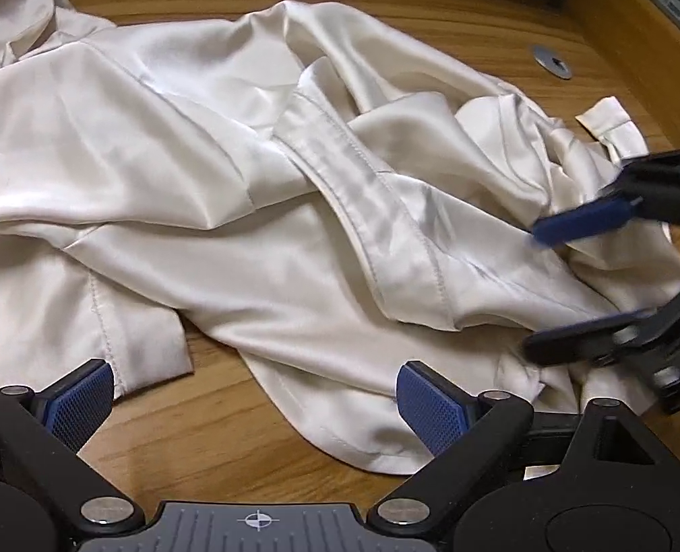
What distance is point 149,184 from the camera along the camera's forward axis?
0.637ft

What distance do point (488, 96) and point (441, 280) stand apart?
150 mm

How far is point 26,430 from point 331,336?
0.481ft

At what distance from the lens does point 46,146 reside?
185 millimetres

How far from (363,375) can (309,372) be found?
21 millimetres

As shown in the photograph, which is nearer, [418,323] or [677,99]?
[418,323]

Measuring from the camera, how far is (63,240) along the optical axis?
0.172m

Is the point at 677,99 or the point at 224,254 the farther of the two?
the point at 677,99

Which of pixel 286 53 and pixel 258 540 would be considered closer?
pixel 258 540

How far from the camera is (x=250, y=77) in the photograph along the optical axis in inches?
10.57

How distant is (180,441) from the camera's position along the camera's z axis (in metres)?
0.168

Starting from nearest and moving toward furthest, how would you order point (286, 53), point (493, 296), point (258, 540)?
point (258, 540) → point (493, 296) → point (286, 53)

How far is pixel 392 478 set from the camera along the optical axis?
189mm

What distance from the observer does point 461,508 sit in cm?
6.2

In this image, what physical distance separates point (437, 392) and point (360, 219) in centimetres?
11.7

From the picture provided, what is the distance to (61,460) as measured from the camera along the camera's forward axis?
61 mm

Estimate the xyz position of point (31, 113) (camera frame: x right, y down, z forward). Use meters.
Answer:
(-0.140, -0.074, 0.191)

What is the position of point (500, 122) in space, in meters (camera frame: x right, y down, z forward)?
(0.099, -0.090, 0.286)

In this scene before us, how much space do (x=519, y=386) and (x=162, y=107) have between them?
0.680 feet

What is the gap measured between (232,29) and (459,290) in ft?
0.696

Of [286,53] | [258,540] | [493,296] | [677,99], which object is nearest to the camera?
[258,540]

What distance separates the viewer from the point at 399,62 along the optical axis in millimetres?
308

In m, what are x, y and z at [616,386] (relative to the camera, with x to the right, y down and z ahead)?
(0.150, 0.060, 0.236)
